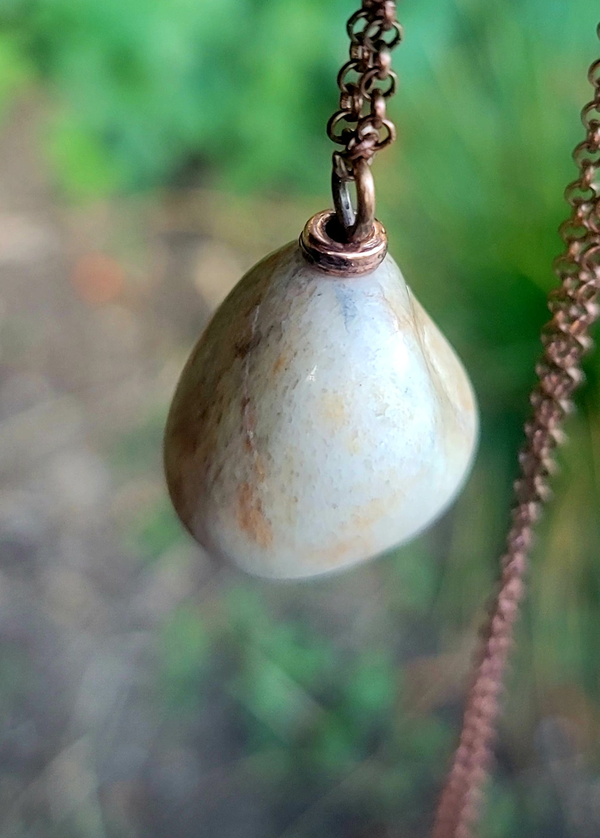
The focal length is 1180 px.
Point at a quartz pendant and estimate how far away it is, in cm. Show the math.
Pixel: (317, 421)
Edge pixels: (232, 559), (403, 280)
Size in the image = sqrt((403 - 232)^2 + (559 - 280)^2) = 327 px
Real size: about 2.2 cm
Depth = focal length * real size / size in the image = 1180 * 2.2 / 327 = 7.9 cm
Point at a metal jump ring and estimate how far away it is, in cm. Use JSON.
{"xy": [363, 201], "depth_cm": 7.4}
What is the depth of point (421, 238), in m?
0.111
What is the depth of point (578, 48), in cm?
10.4
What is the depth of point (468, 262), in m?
0.112
